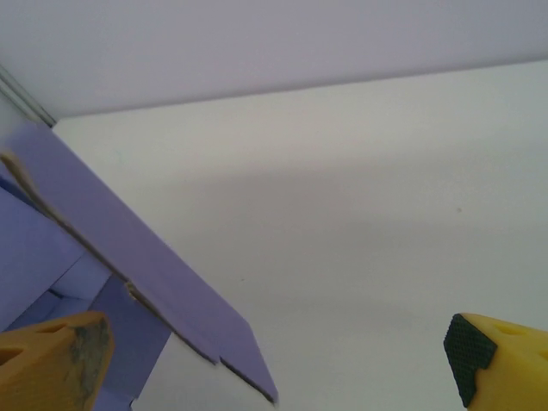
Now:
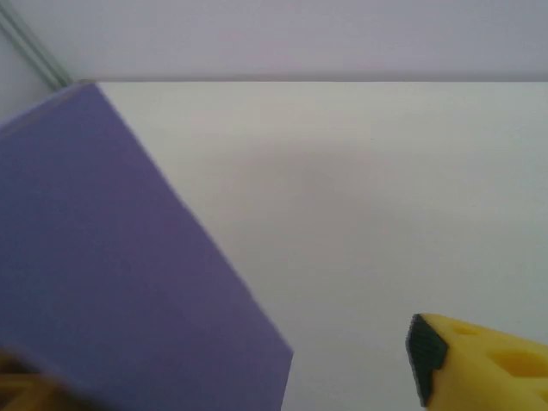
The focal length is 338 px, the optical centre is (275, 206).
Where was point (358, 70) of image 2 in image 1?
[302, 80]
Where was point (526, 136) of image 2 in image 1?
[432, 116]
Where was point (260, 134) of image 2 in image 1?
[227, 141]
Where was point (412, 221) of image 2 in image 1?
[351, 190]
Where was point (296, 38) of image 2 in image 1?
[248, 60]
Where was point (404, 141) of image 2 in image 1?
[342, 132]
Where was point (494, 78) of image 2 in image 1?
[409, 76]
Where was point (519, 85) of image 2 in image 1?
[426, 79]
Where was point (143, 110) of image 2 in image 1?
[124, 135]
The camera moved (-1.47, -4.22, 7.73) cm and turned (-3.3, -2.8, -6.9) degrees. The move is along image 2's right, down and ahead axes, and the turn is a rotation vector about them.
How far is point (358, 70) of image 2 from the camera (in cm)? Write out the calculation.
Match in image 1: (302, 80)
Lens distortion: small
Corrected for the turn = (302, 80) rotated by (3.3, 2.8, 6.9) degrees = (336, 62)
Disparity in x = 336 − 358 = -22 px
Pixels from centre = 336 − 275 = 61 px
Depth = (focal length × move right − pixels from centre × move ahead) ÷ disparity = (338 × (-1.47) − 61 × 7.73) ÷ (-22) = (-496.86 − 471.53) ÷ (-22) = -968.39 ÷ (-22) = 44.0 cm
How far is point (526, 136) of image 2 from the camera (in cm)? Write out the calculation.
Match in image 1: (432, 116)
Lens distortion: small
Corrected for the turn = (432, 116) rotated by (3.3, 2.8, 6.9) degrees = (467, 114)
Disparity in x = 467 − 526 = -59 px
Pixels from centre = 467 − 275 = 192 px
Depth = (focal length × move right − pixels from centre × move ahead) ÷ disparity = (338 × (-1.47) − 192 × 7.73) ÷ (-59) = (-496.86 − 1484.16) ÷ (-59) = -1981.02 ÷ (-59) = 33.6 cm
